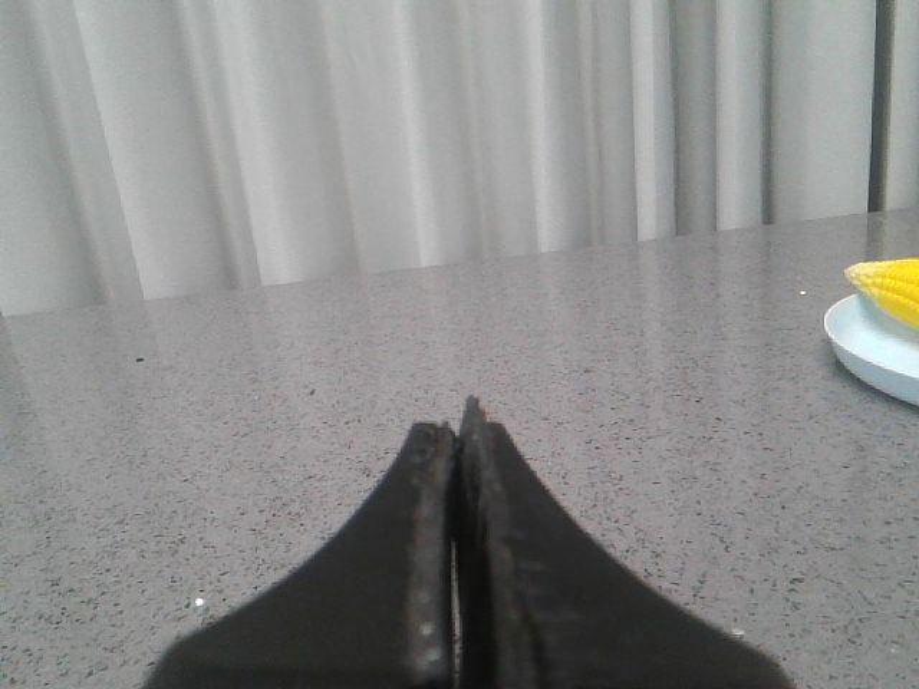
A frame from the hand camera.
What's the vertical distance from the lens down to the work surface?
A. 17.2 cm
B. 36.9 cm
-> A.
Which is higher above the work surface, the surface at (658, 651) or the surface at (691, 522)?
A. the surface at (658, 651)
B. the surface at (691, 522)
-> A.
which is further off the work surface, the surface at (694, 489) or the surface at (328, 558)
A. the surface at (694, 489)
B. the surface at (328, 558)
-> B.
